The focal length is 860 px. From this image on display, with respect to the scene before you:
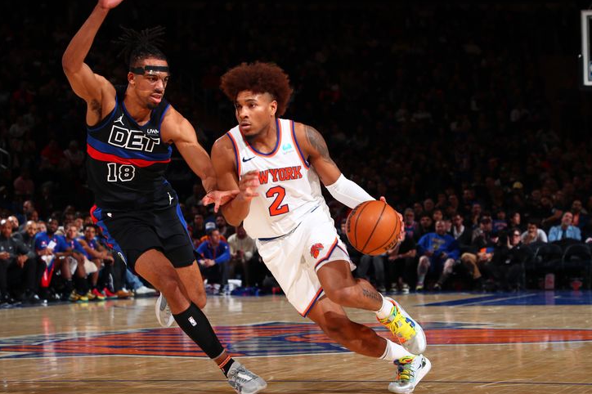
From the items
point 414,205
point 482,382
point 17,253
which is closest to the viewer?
point 482,382

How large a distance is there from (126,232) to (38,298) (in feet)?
30.1

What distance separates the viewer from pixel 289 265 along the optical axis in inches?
206

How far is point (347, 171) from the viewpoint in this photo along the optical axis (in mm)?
18801

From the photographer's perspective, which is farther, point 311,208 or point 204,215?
point 204,215

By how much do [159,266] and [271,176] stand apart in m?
0.89

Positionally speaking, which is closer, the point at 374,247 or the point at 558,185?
the point at 374,247

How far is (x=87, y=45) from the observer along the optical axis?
5.17m

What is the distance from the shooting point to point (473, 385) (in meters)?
5.04

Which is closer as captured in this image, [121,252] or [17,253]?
[121,252]

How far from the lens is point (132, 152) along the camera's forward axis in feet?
18.3

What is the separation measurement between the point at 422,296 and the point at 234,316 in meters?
4.28

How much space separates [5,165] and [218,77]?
5892mm

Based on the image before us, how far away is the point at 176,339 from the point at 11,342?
5.42ft

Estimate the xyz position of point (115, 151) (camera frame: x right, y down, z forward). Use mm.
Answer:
(-1167, -294, 5573)

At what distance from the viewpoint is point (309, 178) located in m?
5.37

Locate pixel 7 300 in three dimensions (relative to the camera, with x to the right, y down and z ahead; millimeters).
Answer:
(-4630, 1662, 13797)

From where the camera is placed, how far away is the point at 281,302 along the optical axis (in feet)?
43.8

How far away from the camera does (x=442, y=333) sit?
808 centimetres

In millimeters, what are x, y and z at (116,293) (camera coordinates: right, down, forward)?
(-3246, 1752, 15557)

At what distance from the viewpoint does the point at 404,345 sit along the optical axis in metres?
5.15

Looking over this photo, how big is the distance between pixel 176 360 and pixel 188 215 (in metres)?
10.7

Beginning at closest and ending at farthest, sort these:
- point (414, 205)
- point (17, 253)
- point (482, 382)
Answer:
point (482, 382), point (17, 253), point (414, 205)
